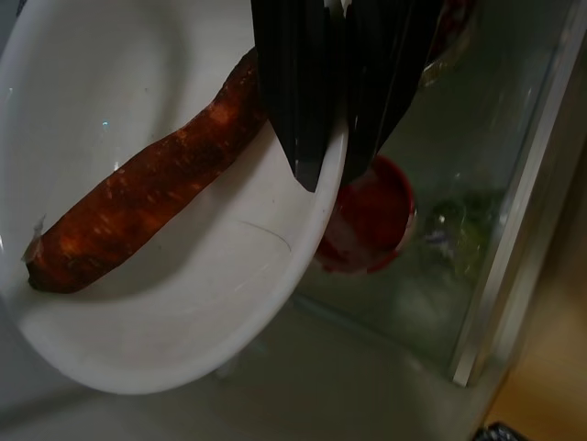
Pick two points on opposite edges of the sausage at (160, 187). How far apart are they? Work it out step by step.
Actual size ~ 2.6 cm
Edge pixels: (133, 157), (180, 210)
Size in the image = sqrt((180 - 133)**2 + (210 - 157)**2) = 71 px
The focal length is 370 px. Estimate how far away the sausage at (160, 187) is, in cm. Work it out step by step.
Distance from the camera = focal length * actual size / size in the image = 370 * 2.6 / 71 = 13.5 cm
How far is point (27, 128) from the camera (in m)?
0.158
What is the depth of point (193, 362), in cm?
9.8
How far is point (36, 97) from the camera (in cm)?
15.8
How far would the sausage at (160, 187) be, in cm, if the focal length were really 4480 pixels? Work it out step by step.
Distance from the camera = focal length * actual size / size in the image = 4480 * 2.6 / 71 = 164.1 cm
